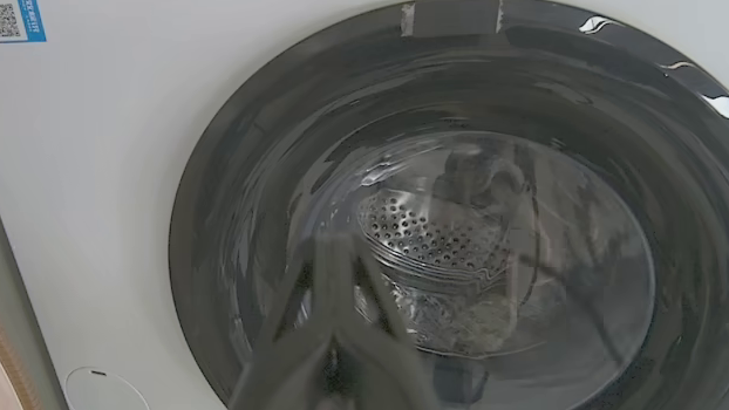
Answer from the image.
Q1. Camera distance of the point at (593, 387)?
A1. 481 mm

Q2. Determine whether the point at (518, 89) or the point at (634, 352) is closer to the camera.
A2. The point at (518, 89)

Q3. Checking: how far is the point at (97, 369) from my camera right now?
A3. 586 mm

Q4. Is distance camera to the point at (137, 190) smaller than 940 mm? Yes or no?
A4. Yes

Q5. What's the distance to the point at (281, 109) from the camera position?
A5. 403 mm

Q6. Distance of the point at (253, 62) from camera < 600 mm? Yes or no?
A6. Yes

